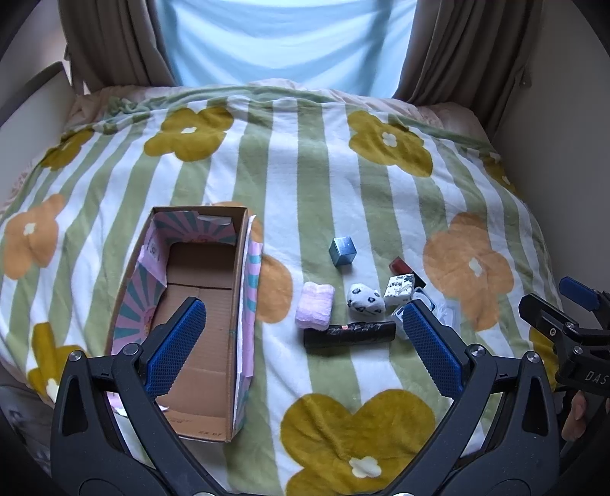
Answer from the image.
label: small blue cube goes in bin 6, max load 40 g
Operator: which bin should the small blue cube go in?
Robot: bin 6
Operator: Is point 254,393 nearer than 600 mm to the camera or not? Return JSON.
Robot: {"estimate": true}
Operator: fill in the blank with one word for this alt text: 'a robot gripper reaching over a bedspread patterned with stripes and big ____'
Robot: flowers
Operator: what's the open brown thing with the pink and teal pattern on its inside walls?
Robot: it's an open cardboard box.
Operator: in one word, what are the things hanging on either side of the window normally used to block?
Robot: light
